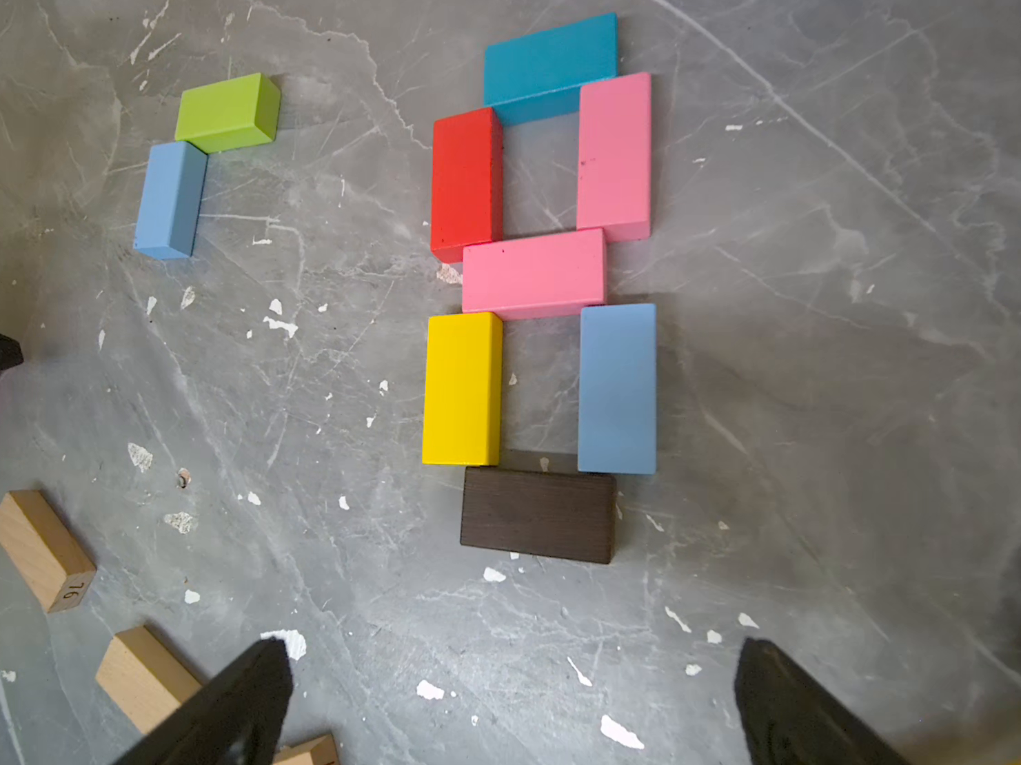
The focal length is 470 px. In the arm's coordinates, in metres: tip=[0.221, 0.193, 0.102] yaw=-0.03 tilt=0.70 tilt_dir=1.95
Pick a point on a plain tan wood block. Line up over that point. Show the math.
Plain tan wood block: pixel (41, 546)
Where the gripper would land: (580, 581)
Error right in the image ≈ -0.294 m
Error up in the image ≈ 0.001 m
Image right, in the arm's axes = (cos(yaw), sin(yaw)) = (cos(-0.03), sin(-0.03)) = (1.000, -0.030)
Image up, in the arm's axes = (-sin(yaw), cos(yaw)) = (0.030, 1.000)
Move = error right × image right + error up × image up = -0.294 × (1.000, -0.030) + 0.001 × (0.030, 1.000) = (-0.294, 0.010) m
New position = tip + move = (0.221, 0.193) + (-0.294, 0.010) = (-0.073, 0.203) m
Length of the move = √((-0.294)² + 0.010²) = 0.294 m
Lined up already (within 0.02 m)? 0.294 ≥ 0.02, so no
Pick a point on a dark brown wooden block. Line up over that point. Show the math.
Dark brown wooden block: pixel (538, 515)
Where the gripper would land: (580, 581)
Error right in the image ≈ -0.013 m
Error up in the image ≈ 0.024 m
Image right, in the arm's axes = (cos(yaw), sin(yaw)) = (cos(-0.03), sin(-0.03)) = (1.000, -0.030)
Image up, in the arm's axes = (-sin(yaw), cos(yaw)) = (0.030, 1.000)
Move = error right × image right + error up × image up = -0.013 × (1.000, -0.030) + 0.024 × (0.030, 1.000) = (-0.012, 0.024) m
New position = tip + move = (0.221, 0.193) + (-0.012, 0.024) = (0.209, 0.217) m
Length of the move = √((-0.012)² + 0.024²) = 0.027 m
Lined up already (within 0.02 m)? 0.027 ≥ 0.02, so no
